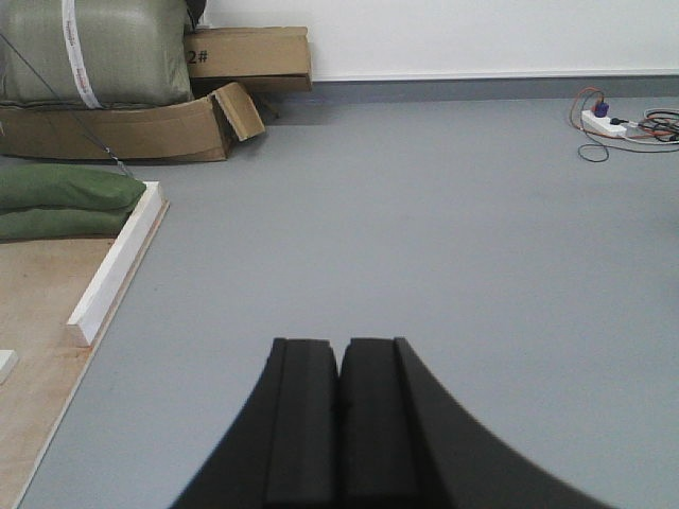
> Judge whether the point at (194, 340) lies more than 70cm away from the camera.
yes
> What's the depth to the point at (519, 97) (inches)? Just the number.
99.2
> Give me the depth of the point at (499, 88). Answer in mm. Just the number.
2494
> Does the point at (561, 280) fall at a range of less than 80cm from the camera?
no
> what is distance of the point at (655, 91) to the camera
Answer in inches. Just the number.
98.5
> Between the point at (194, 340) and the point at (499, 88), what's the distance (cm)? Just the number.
188.2
